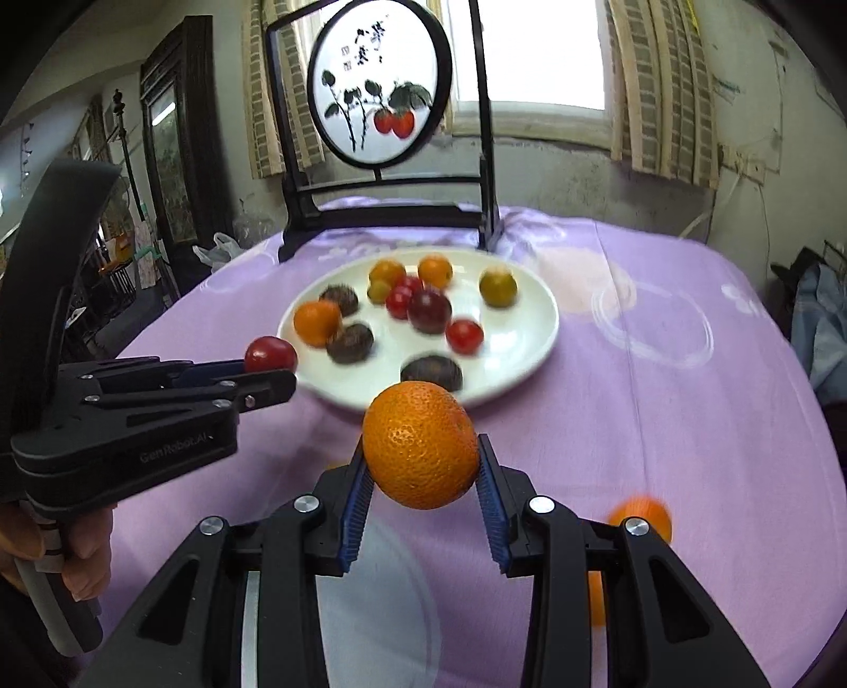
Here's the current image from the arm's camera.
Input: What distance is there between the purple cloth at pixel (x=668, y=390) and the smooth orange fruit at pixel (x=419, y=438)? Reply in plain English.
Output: The straight-line distance between the purple cloth at pixel (x=668, y=390) and the smooth orange fruit at pixel (x=419, y=438) is 23.8 centimeters.
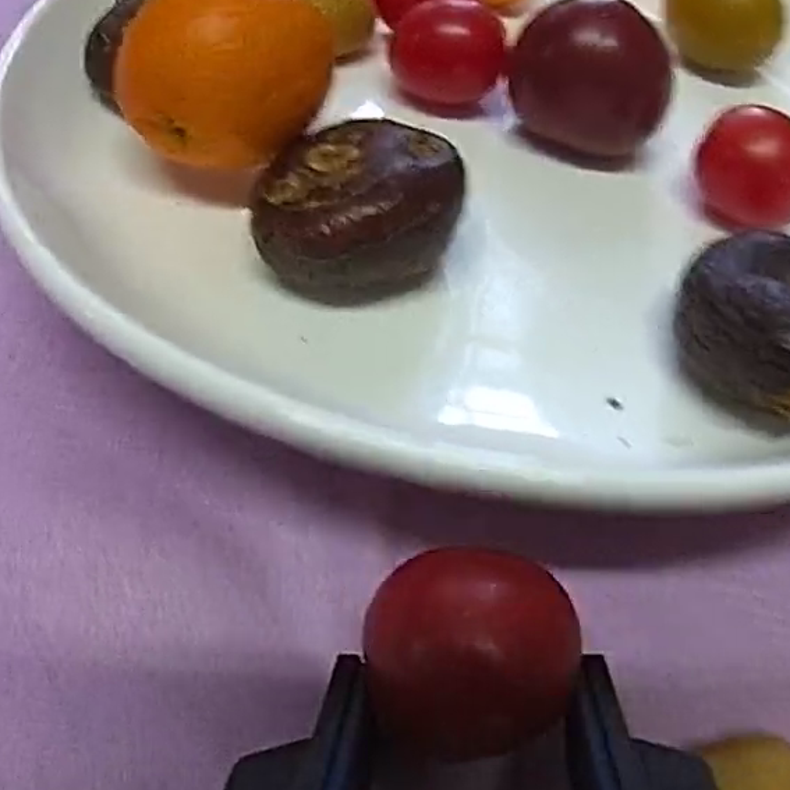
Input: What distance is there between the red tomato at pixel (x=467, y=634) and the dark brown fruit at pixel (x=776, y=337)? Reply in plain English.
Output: The straight-line distance between the red tomato at pixel (x=467, y=634) and the dark brown fruit at pixel (x=776, y=337) is 7.8 centimeters.
